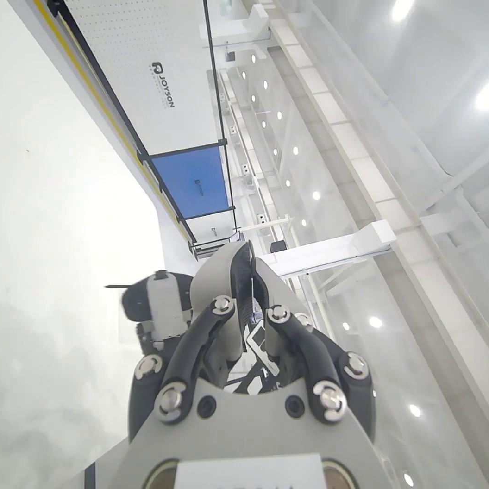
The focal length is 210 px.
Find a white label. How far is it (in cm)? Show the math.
Position in the image: (288, 471)
Endpoints: (177, 471), (322, 471)
Size in pixels = 322 - 177 = 145 px
True size ≈ 3.8 cm
Distance from the camera = focal length · true size / size in pixels = 210 · 3.8 / 145 = 5.5 cm
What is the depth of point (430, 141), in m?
2.347
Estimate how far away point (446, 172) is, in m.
2.288
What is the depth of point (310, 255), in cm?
306.7
